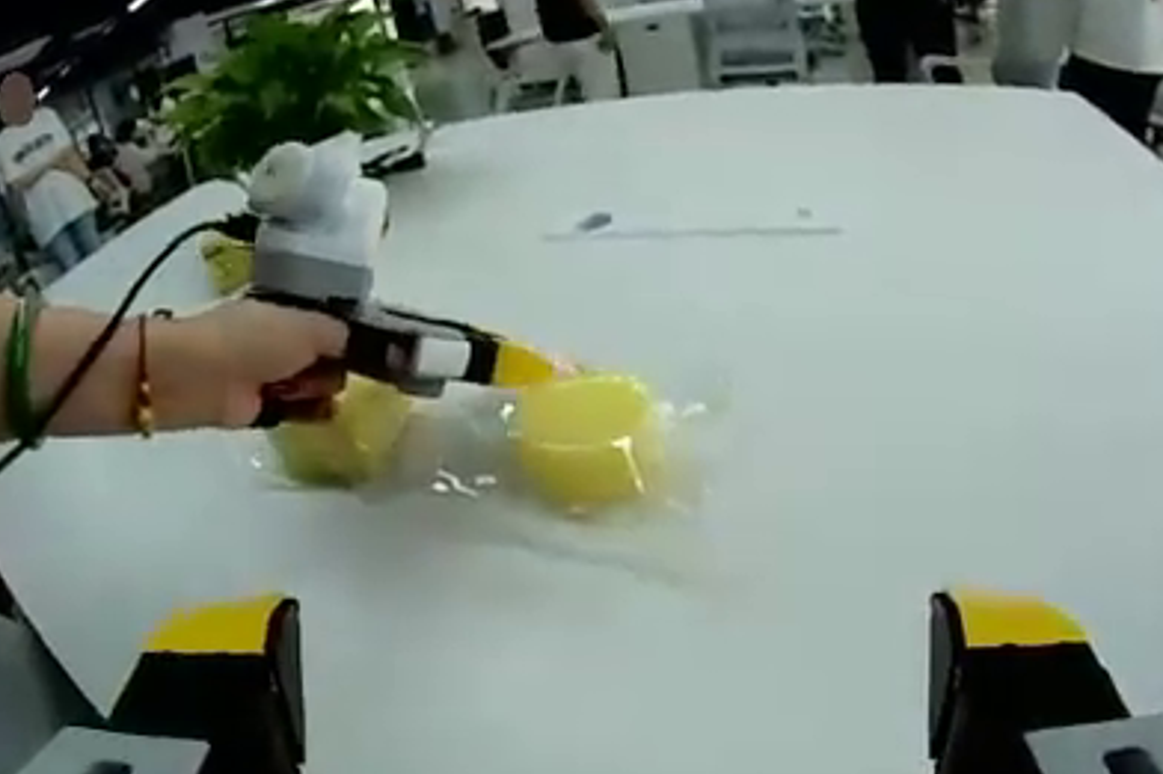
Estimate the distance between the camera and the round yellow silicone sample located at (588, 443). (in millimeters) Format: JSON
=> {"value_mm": 302}
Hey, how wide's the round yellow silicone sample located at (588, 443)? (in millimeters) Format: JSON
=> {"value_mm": 70}
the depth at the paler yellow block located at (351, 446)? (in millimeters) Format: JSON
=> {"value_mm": 359}
